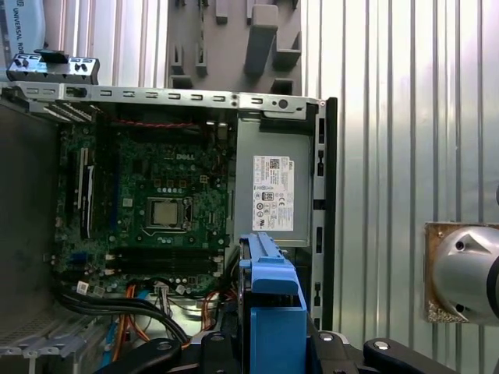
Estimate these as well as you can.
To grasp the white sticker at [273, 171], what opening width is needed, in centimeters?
4.1 centimeters.
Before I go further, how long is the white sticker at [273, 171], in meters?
0.076 meters.
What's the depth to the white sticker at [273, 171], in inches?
12.6 inches.
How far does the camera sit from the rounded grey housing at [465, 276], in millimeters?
431 millimeters.
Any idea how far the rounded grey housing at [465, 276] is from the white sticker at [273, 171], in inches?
13.1 inches.
